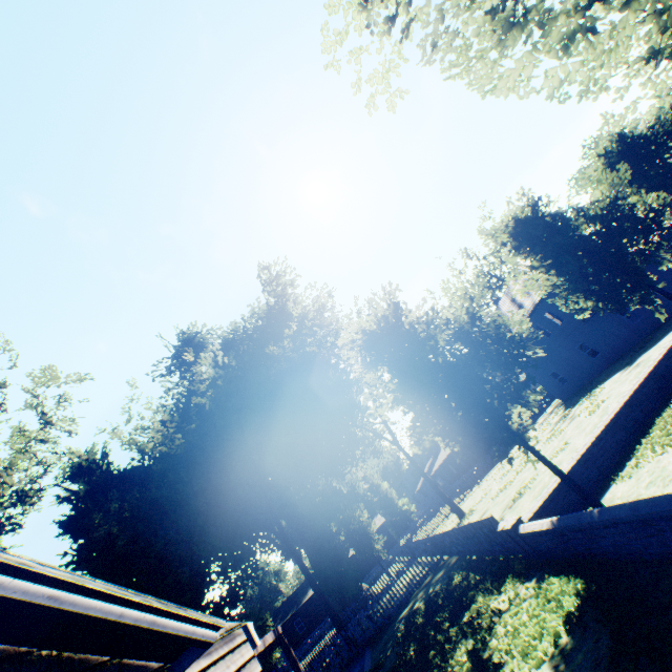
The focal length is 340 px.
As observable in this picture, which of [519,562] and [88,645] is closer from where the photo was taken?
[88,645]

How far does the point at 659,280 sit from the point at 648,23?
83.6ft

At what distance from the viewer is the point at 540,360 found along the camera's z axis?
3216 centimetres

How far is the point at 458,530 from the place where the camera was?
44.4ft

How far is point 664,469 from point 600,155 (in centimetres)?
1410

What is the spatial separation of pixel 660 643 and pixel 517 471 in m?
20.2

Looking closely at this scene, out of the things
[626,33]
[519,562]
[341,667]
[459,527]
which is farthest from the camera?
[341,667]

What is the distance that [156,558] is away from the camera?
25.4 m

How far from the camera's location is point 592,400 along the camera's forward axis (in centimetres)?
1986

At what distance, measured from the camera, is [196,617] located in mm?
3637

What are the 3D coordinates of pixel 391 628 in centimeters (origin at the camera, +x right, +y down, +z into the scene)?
(261, 1385, 1591)

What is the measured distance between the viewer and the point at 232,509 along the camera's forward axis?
2138 centimetres

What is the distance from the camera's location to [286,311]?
41.8 metres

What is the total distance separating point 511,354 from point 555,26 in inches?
270

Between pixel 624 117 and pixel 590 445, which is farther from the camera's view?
pixel 590 445

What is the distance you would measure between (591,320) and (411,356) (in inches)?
930

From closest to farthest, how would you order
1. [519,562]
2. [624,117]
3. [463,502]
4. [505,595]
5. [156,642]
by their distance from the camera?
[624,117] → [156,642] → [505,595] → [519,562] → [463,502]

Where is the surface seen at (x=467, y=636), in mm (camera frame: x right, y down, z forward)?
(3306, 7547, 8430)

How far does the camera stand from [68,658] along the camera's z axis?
2732mm

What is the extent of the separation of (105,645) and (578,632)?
6605 mm

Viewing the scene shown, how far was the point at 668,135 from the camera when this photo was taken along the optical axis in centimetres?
1234

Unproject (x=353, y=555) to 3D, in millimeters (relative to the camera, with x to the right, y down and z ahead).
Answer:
(2631, 33410, 51031)

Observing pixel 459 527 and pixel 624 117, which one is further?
pixel 459 527
